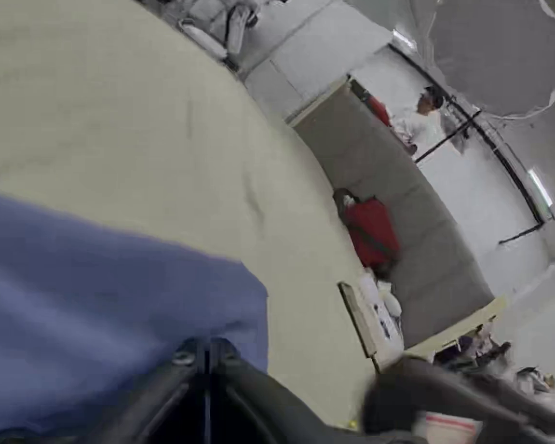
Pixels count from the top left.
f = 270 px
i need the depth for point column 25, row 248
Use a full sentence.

The picture puts point column 25, row 248 at a depth of 10.6 cm.

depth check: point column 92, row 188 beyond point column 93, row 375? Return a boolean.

True

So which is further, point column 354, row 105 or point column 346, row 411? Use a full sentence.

Depth comparison of point column 354, row 105 and point column 346, row 411: the farther is point column 354, row 105.

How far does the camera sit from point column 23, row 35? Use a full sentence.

The camera depth at point column 23, row 35 is 16.3 cm.

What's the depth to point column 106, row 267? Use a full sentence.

Relative to the camera, point column 106, row 267 sits at a depth of 14.7 cm.

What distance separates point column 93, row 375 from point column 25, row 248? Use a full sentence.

Going straight from point column 93, row 375 to point column 25, row 248 covers 8.3 cm.

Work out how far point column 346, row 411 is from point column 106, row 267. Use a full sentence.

The segment joining point column 346, row 411 and point column 106, row 267 has a length of 36.2 cm.

